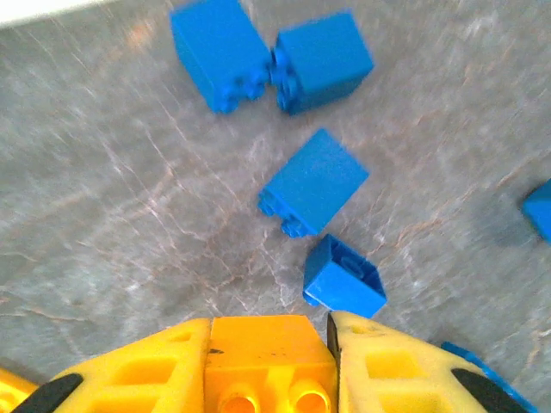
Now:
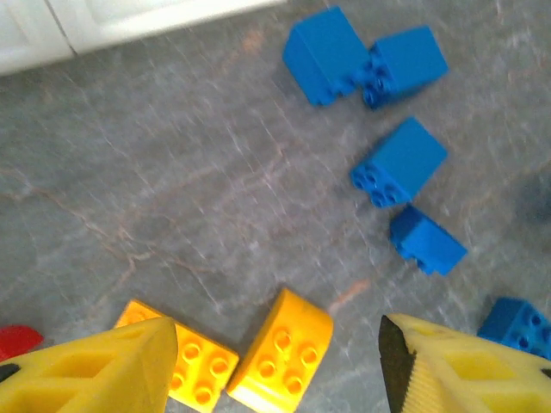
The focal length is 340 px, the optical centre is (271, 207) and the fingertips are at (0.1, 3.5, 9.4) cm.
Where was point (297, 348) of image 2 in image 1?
out of view
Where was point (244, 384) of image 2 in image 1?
out of view
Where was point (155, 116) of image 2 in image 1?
[11, 132]
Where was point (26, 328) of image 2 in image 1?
out of view
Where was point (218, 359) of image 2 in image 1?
out of view
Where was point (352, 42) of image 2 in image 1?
[247, 36]
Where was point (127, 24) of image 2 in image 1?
out of view
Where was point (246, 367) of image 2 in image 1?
out of view
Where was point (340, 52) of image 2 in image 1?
[231, 48]
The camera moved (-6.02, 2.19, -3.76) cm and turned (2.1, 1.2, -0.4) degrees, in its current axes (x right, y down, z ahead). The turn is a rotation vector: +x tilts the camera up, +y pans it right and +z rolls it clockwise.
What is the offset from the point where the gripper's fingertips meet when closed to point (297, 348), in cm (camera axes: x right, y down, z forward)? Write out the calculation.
Same point in image 1: out of view, so can't triangulate
Depth ≈ 17.3 cm
Right of the camera = (x - centre x) × depth / focal length = (297 - 271) × 17.3 / 340 = 1.3 cm
Down from the camera = (y - centre y) × depth / focal length = (348 - 207) × 17.3 / 340 = 7.2 cm
From the fingertips = (right, down, depth) - fingertips = (1.3, 7.2, 17.3) - (0.1, 3.5, 9.4) = (1.2, 3.7, 7.9) cm
Would closing now pinch that exact spot? no
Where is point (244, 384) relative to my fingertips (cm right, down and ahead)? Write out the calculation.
Same point in image 1: out of view, so can't triangulate
Depth ≈ 16.7 cm
Right of the camera = (x - centre x) × depth / focal length = (244 - 271) × 16.7 / 340 = -1.3 cm
Down from the camera = (y - centre y) × depth / focal length = (384 - 207) × 16.7 / 340 = 8.7 cm
From the fingertips = (right, down, depth) - fingertips = (-1.3, 8.7, 16.7) - (0.1, 3.5, 9.4) = (-1.4, 5.2, 7.3) cm
Would closing now pinch that exact spot? no
